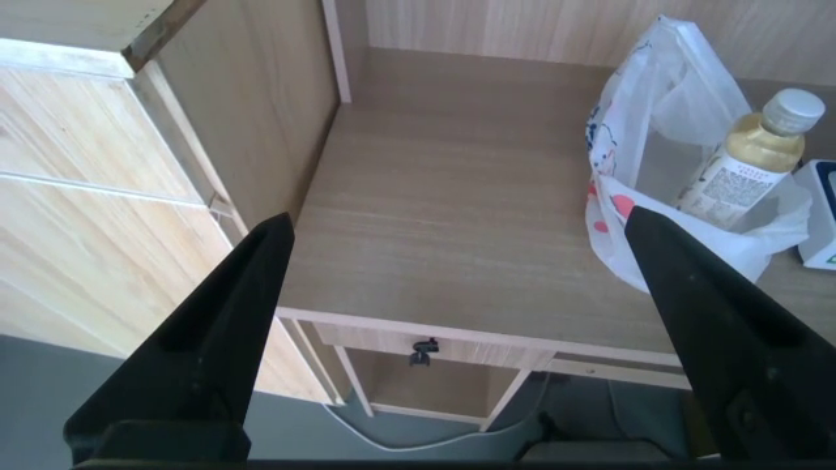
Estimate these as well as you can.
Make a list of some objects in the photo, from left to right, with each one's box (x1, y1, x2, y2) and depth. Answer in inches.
wooden drawer cabinet: [0, 0, 341, 403], 12.3 in
wooden drawer cabinet: [316, 322, 554, 369], 20.3 in
wooden drawer cabinet: [336, 346, 530, 431], 38.1 in
white plastic bag: [585, 17, 811, 292], 22.1 in
plastic bottle: [674, 89, 824, 230], 15.2 in

